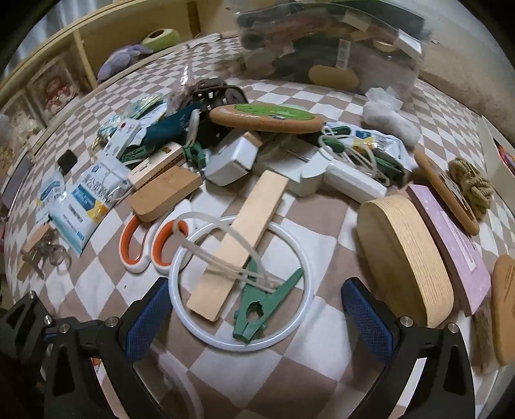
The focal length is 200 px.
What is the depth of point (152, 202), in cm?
12.8
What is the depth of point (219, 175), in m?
0.135
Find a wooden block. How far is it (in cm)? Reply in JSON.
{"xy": [161, 194], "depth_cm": 13.4}
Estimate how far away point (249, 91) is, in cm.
26.3
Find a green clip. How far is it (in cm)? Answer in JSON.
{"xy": [256, 300], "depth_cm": 9.7}
